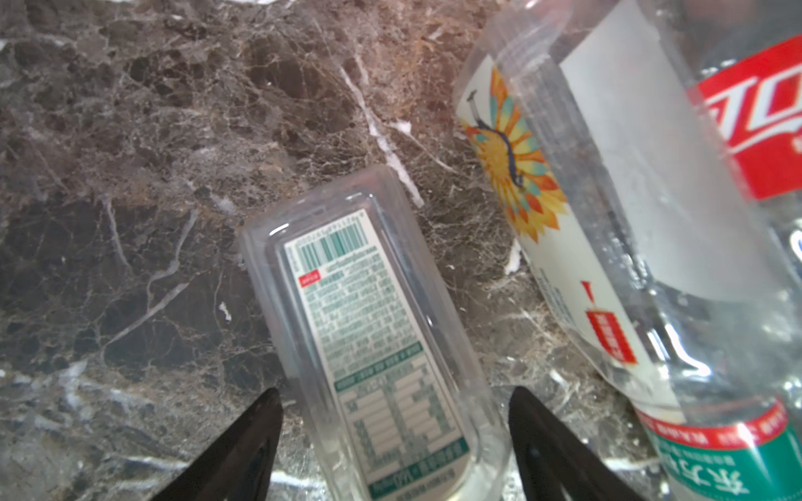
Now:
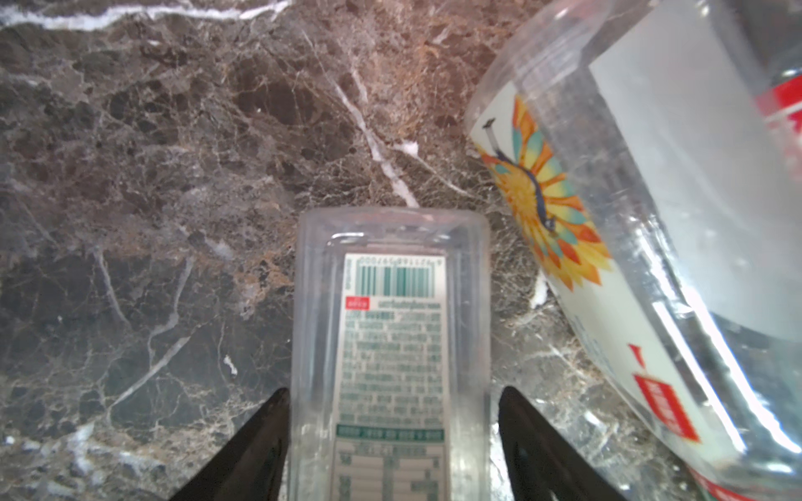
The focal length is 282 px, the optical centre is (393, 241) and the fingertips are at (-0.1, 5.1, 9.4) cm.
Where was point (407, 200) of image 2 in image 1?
[399, 172]
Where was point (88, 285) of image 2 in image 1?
[94, 230]
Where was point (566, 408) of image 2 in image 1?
[533, 366]
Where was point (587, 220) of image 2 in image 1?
[547, 171]
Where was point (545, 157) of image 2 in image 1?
[515, 118]
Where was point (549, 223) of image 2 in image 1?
[518, 180]
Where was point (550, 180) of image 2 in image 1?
[519, 138]
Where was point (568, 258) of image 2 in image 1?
[533, 210]
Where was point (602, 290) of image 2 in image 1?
[560, 234]
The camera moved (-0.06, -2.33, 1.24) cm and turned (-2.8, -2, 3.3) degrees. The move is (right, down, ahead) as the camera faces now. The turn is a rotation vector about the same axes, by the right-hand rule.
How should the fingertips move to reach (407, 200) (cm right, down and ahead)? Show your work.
Same point in image 1: (399, 172)
Lens distortion: small
Corrected for the turn = (399, 172) rotated by (2.8, 2, -3.3) degrees = (405, 157)
Disparity in y = 157 - 200 = -43 px
Pixels from centre = 157 - 241 = -84 px
Depth = (focal length · move down - pixels from centre · move ahead) / disparity = (282 · (-2.33) - (-84) · 1.24) / (-43) = (-657.06 - (-104.16)) / (-43) = -552.9 / (-43) = 12.9 cm
Right of the camera = (x - centre x) · depth / focal length = (407 - 393) · 12.9 / 282 = 0.6 cm
Down from the camera = (y - centre y) · depth / focal length = (200 - 241) · 12.9 / 282 = -1.9 cm
Offset = (right, down, depth) - fingertips = (0.6, -1.9, 12.9) - (-0.1, 5.1, 9.4) = (0.7, -7.0, 3.5) cm
Between the fingers? no
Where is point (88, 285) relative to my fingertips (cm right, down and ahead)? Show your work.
Same point in image 1: (94, 230)
Lens distortion: small
Corrected for the turn = (94, 230) rotated by (2.8, 2, -3.3) degrees = (113, 233)
Disparity in y = 233 - 285 = -52 px
Pixels from centre = 233 - 241 = -8 px
Depth = (focal length · move down - pixels from centre · move ahead) / disparity = (282 · (-2.33) - (-8) · 1.24) / (-52) = (-657.06 - (-9.92)) / (-52) = -647.14 / (-52) = 12.4 cm
Right of the camera = (x - centre x) · depth / focal length = (88 - 393) · 12.4 / 282 = -13.4 cm
Down from the camera = (y - centre y) · depth / focal length = (285 - 241) · 12.4 / 282 = 1.9 cm
Offset = (right, down, depth) - fingertips = (-13.4, 1.9, 12.4) - (-0.1, 5.1, 9.4) = (-13.3, -3.2, 3.0) cm
Between the fingers? no
